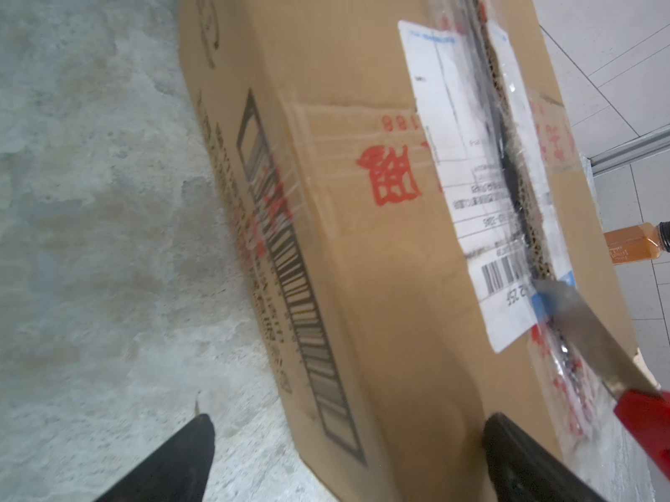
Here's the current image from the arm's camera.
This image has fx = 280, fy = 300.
quick check: the printed barcode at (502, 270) to the left of gripper?

No

To place the white shipping label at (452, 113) at the grey blade, would a person move it down or up in the picture?

down

Seen from the wrist camera, is moving the grey blade toward the white shipping label a move to the right or to the left?

left

Considering only down and up in the image, which one backs the gripper off from the printed barcode?

down

